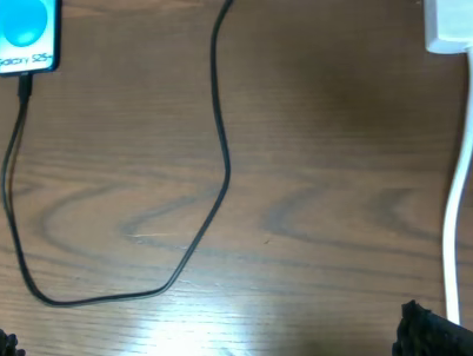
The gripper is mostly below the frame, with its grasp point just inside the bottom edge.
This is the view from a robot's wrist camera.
> Is the charger at pixel (467,24) positioned less than 23 cm from the arm's fingertips? Return a boolean.
false
> i need the depth for the phone
approximately 40.0 cm
> What would it take, sideways and vertically, for the arm to point at the phone?
17.5 cm to the left, 8.9 cm up
